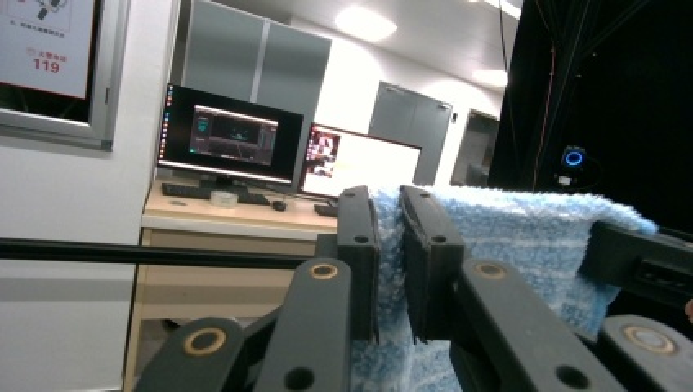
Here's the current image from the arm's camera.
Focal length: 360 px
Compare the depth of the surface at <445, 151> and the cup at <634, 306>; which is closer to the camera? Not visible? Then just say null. null
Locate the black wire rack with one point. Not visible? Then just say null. null
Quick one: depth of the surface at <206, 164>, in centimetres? The camera is 160cm from the surface at <206, 164>.
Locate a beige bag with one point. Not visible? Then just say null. null
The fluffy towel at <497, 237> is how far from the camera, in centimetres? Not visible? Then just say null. Approximately 14cm.
